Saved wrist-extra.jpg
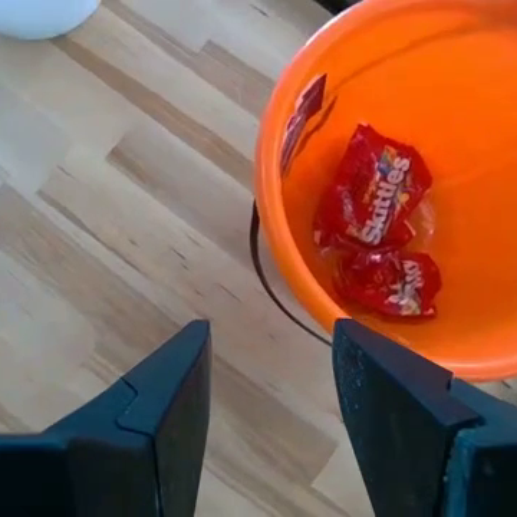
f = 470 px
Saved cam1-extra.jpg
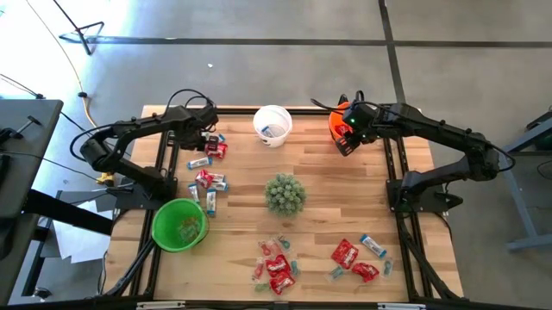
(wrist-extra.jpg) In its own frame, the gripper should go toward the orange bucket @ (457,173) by 129 mm right and 4 mm up.
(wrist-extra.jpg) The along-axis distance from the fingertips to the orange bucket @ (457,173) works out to 197 mm.
